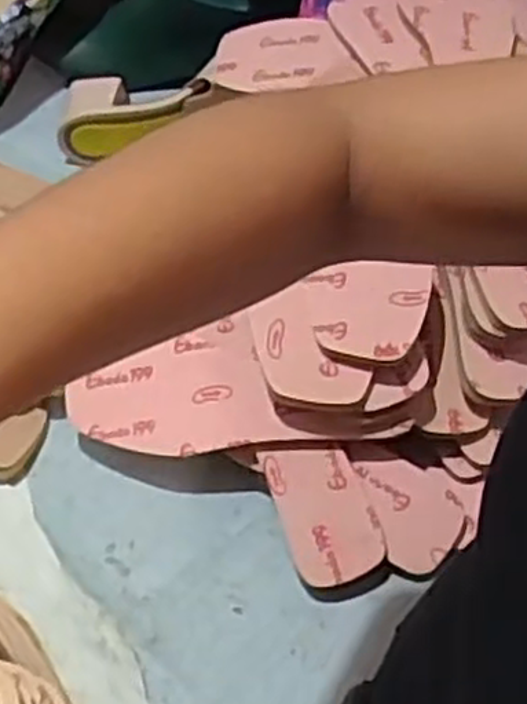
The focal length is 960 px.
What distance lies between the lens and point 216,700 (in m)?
0.597

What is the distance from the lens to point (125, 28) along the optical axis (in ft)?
2.798

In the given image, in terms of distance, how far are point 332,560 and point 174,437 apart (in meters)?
0.128

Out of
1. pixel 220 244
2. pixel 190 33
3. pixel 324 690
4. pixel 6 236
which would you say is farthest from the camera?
pixel 190 33

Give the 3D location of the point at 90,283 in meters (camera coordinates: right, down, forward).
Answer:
(-0.043, -0.018, 0.250)

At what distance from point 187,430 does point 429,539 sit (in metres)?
0.171

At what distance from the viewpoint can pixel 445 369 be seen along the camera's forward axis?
0.629m

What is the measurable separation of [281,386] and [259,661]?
0.168 metres

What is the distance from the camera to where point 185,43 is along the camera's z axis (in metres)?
0.854

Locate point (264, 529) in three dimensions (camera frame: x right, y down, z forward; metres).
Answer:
(0.002, 0.117, 0.654)

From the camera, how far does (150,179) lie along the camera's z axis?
27.8cm

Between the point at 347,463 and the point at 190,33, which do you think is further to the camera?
the point at 190,33

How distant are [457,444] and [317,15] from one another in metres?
0.366

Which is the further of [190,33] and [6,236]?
[190,33]

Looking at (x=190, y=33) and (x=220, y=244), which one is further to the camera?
(x=190, y=33)

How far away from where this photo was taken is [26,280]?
0.240 m

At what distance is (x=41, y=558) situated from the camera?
64.8 centimetres

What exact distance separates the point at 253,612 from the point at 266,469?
0.292 feet

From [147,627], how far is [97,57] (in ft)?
1.672

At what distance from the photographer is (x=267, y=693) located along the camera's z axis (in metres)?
0.599

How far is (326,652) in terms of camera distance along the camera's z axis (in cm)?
60.8

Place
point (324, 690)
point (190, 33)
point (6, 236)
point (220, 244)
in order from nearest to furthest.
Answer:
point (6, 236) → point (220, 244) → point (324, 690) → point (190, 33)

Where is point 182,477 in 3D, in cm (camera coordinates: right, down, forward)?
(-5.4, 8.4, 67.3)
